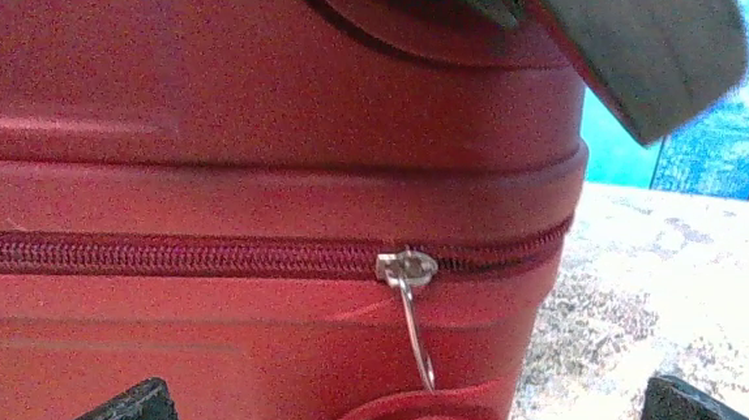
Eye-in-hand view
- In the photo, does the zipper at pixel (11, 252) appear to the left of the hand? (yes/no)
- Yes.
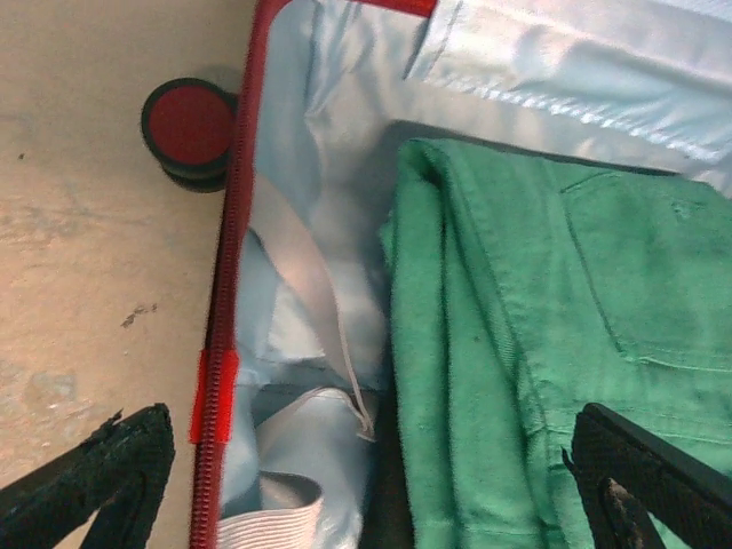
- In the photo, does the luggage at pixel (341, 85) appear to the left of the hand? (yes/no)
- Yes.
